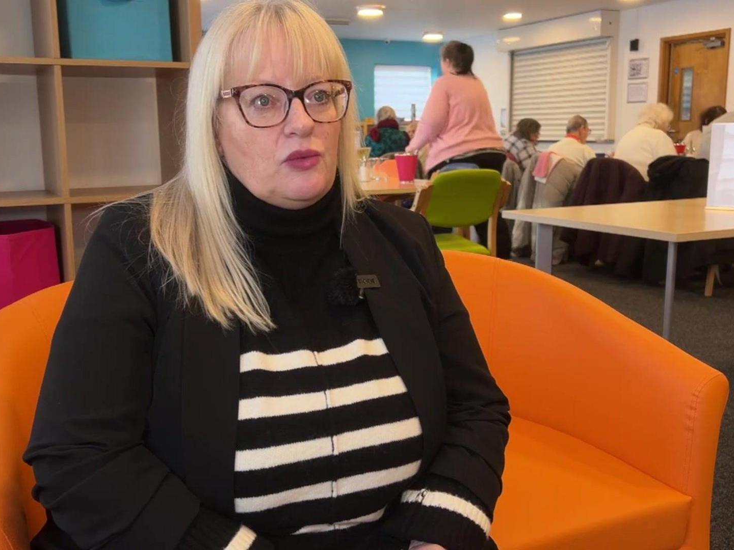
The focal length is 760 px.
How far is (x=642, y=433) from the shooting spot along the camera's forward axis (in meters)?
1.40

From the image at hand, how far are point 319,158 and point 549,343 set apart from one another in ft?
2.38

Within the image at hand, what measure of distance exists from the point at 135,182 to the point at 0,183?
15.0 inches

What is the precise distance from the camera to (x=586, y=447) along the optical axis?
1.52 m

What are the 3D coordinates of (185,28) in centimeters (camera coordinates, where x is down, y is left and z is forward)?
(-68, 50, 209)

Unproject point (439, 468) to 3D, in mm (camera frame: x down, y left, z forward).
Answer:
(270, -101, 1071)

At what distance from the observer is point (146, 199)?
3.60ft

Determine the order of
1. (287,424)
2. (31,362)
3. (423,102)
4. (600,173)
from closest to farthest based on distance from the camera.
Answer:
(287,424) → (31,362) → (600,173) → (423,102)

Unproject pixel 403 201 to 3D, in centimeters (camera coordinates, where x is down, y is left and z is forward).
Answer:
(-41, -21, 433)

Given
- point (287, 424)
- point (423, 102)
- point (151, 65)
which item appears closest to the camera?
point (287, 424)

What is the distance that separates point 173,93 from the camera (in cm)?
222

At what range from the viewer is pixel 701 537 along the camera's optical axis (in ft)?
4.36

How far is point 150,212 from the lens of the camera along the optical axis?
106 cm

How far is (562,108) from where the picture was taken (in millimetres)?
10439

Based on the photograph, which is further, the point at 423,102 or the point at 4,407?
the point at 423,102

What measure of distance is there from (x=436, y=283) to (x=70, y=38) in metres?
1.32

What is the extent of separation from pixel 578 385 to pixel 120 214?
3.11 ft

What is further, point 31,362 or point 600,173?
point 600,173

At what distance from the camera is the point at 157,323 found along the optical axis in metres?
0.98

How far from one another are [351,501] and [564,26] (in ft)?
32.6

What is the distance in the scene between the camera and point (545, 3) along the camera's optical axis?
8.84m

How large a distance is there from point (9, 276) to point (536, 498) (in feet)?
4.65

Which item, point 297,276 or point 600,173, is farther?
point 600,173
